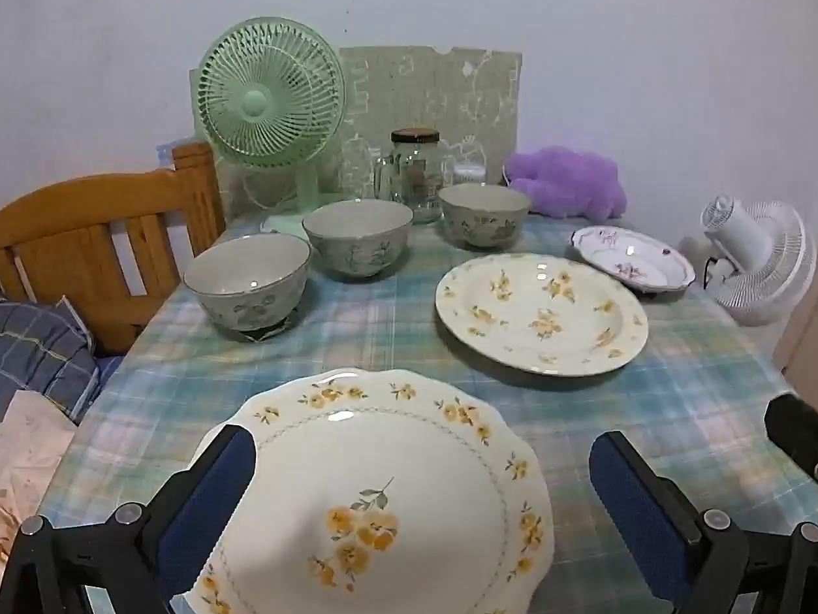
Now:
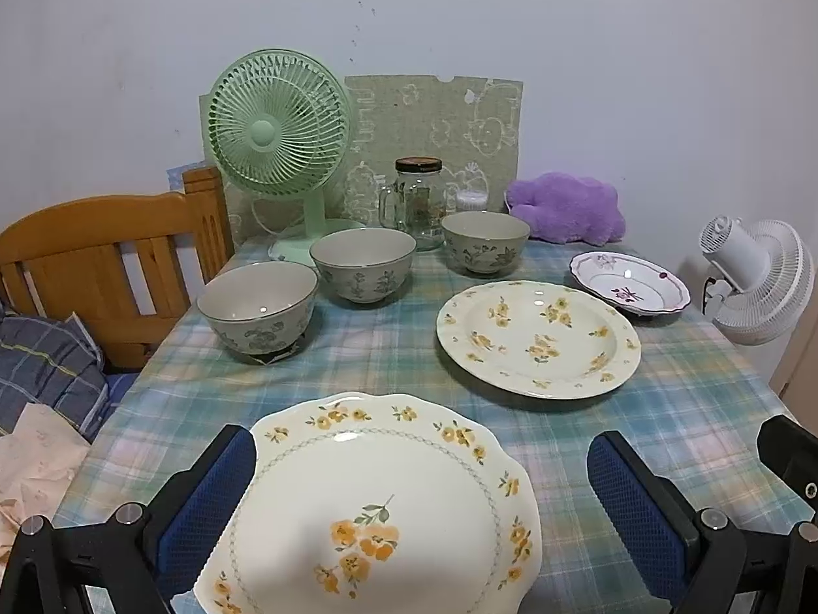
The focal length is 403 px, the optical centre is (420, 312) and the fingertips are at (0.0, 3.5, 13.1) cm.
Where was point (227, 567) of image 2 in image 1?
[215, 560]
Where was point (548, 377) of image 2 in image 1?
[553, 352]
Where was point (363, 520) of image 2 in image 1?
[361, 507]
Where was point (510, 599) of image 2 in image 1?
[521, 592]
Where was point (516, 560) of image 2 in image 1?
[525, 549]
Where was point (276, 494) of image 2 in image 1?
[268, 479]
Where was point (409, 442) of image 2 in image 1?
[409, 421]
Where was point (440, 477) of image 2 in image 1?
[442, 458]
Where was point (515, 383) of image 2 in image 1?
[519, 359]
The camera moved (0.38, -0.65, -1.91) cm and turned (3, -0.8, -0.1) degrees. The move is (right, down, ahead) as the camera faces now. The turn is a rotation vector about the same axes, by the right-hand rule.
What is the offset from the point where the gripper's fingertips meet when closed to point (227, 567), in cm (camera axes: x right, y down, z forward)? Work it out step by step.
Match in image 1: (215, 560)
Lens distortion: too large to triangulate
Depth ≈ 18.8 cm
Right of the camera ≈ -11.8 cm
Down from the camera ≈ 15.6 cm
Offset = (right, down, depth) − fingertips = (-11.8, 15.6, 18.8) − (0.0, 3.5, 13.1) = (-11.8, 12.1, 5.7) cm
Between the fingers? no
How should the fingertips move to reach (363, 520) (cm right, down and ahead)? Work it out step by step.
Match in image 1: (361, 507)
Lens distortion: too large to triangulate
Depth ≈ 23.9 cm
Right of the camera ≈ -3.8 cm
Down from the camera ≈ 13.8 cm
Offset = (right, down, depth) − fingertips = (-3.8, 13.8, 23.9) − (0.0, 3.5, 13.1) = (-3.8, 10.3, 10.8) cm
Between the fingers? no
